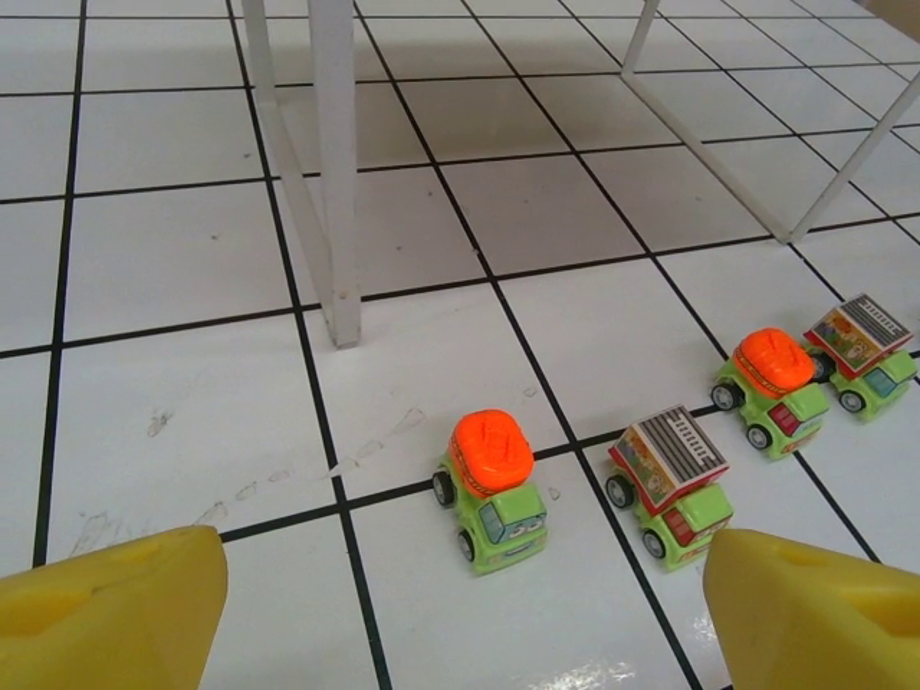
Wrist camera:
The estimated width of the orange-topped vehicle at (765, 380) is 0.049 m.
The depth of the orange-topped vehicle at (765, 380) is 0.243 m.
